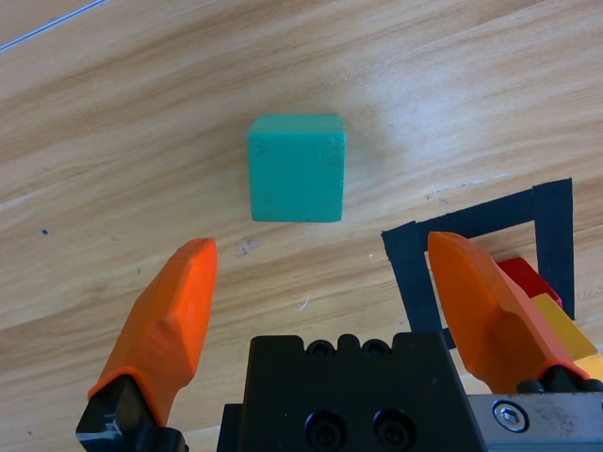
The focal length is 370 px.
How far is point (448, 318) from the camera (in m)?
0.121
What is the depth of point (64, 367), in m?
0.272
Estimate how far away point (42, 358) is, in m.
0.268
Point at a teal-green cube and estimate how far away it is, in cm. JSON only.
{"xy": [296, 151], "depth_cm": 15.1}
